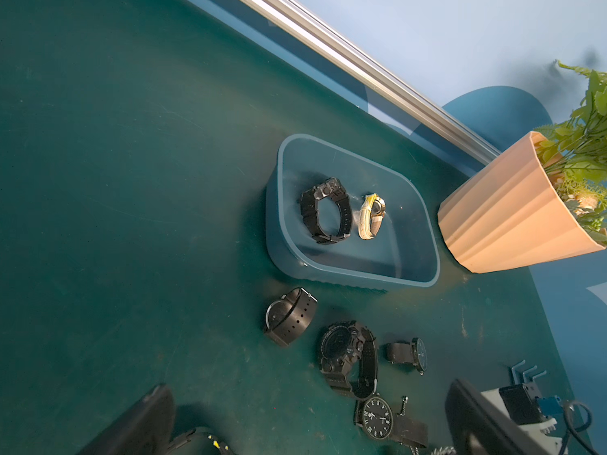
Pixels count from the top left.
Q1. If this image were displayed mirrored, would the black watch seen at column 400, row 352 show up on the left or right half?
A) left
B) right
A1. A

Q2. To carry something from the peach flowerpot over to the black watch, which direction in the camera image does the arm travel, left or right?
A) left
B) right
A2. A

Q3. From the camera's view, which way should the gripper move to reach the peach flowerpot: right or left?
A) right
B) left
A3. A

